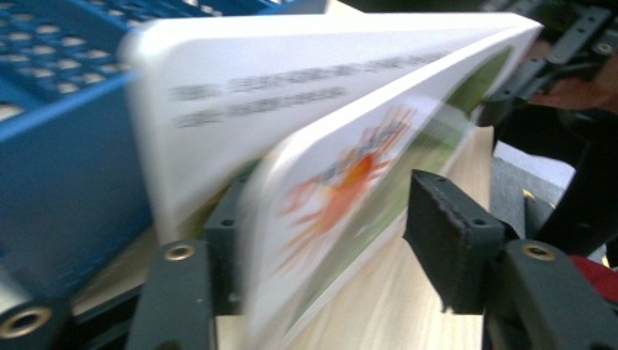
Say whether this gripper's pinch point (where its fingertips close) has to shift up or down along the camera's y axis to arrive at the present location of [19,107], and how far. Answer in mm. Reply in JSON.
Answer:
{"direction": "up", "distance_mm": 49}

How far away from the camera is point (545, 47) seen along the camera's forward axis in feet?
0.668

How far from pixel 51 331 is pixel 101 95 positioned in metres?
0.074

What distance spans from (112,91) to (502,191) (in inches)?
66.52

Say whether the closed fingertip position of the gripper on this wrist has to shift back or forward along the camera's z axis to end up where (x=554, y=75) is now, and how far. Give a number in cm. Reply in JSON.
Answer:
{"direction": "forward", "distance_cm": 7.5}

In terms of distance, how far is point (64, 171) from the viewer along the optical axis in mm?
100

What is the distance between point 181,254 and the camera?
0.063 m

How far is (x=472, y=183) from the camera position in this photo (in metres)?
0.268

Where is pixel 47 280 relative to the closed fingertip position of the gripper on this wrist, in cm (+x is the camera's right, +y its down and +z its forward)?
(-10.8, 3.3, 0.5)

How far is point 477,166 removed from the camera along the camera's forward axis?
0.930 feet

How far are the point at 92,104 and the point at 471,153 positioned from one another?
29.5cm

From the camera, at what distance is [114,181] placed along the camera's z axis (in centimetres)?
12.4

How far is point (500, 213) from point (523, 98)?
4.598 feet

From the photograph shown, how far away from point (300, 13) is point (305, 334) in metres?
0.197

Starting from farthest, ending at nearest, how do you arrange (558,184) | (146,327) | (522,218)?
(558,184), (522,218), (146,327)

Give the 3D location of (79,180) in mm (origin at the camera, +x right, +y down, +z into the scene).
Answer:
(-78, 2, 108)

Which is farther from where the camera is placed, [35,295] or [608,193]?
[608,193]

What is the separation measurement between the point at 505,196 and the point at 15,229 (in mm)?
1697

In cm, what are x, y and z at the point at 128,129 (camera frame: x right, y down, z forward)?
(-6.7, -1.7, 11.7)

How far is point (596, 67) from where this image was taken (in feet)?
0.624

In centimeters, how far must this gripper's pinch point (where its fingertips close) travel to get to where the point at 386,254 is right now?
10.3

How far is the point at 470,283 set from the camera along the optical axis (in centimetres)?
6.8

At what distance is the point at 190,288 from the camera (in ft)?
0.176

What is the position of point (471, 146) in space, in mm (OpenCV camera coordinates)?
(158, -27, 302)

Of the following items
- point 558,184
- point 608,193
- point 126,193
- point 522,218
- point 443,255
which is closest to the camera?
point 443,255

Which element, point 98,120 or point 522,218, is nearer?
point 98,120

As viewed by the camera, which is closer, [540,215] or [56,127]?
[56,127]
